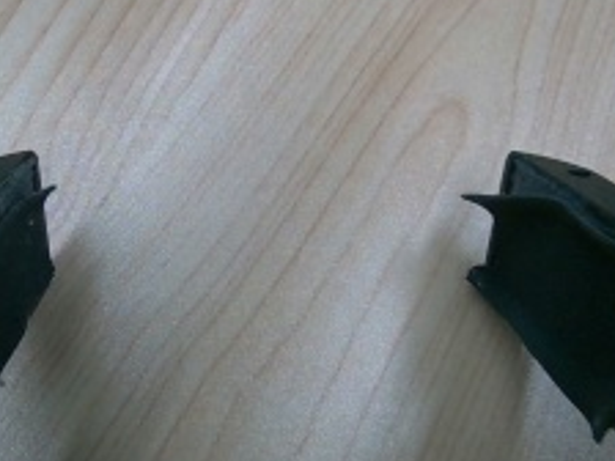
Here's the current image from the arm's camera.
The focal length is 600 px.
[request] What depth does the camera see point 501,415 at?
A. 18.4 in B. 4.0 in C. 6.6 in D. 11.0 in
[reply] B
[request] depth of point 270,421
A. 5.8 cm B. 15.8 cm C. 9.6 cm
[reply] C
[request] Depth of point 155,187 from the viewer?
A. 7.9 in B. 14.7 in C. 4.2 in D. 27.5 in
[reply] C
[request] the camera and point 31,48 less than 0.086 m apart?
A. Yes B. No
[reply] B
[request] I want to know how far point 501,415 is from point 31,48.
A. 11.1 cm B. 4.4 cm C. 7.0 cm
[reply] A
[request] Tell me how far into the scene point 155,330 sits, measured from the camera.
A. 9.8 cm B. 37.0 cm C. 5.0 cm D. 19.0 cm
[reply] A
